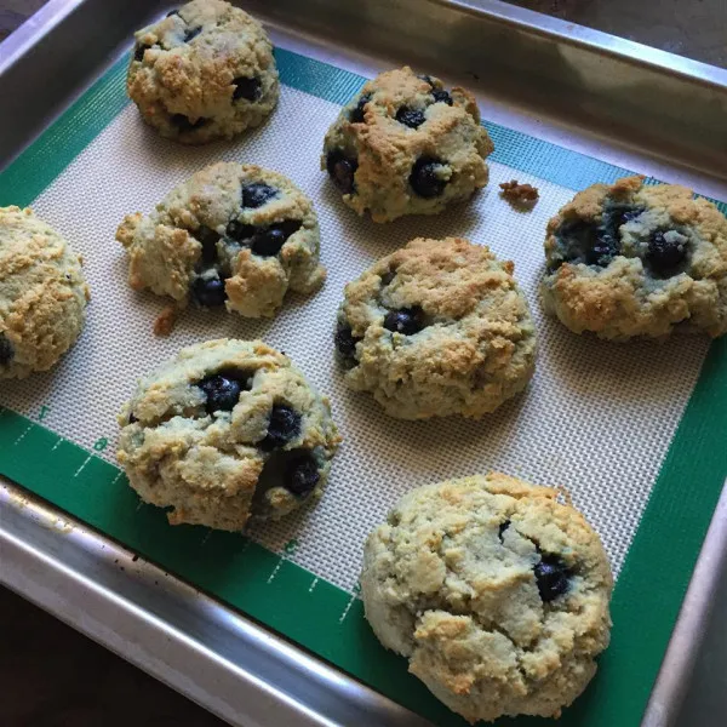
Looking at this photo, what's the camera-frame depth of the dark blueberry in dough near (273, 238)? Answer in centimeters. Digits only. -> 40.3
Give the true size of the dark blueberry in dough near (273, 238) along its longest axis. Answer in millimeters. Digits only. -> 18
